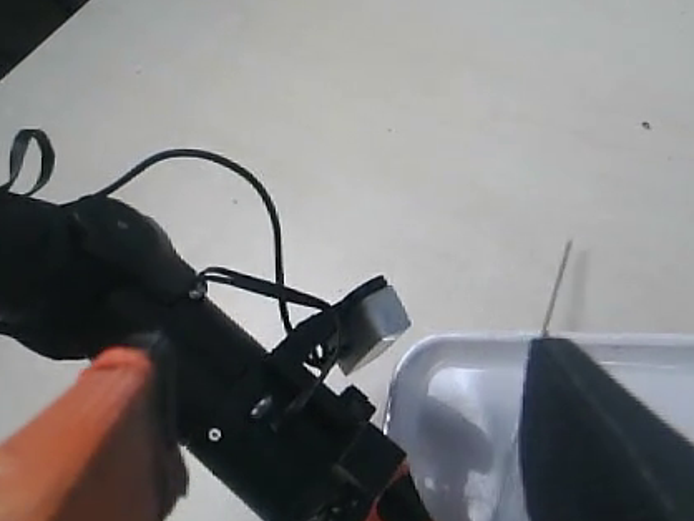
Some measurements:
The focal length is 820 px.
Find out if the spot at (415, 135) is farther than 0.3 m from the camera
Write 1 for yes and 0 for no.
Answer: 1
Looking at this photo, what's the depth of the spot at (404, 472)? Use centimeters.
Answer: 35.2 cm
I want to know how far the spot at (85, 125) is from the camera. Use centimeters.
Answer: 78.2 cm
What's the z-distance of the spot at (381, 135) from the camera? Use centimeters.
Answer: 61.4 cm
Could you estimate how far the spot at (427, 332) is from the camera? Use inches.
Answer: 19.8 in
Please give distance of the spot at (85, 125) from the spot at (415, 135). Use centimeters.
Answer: 35.5 cm
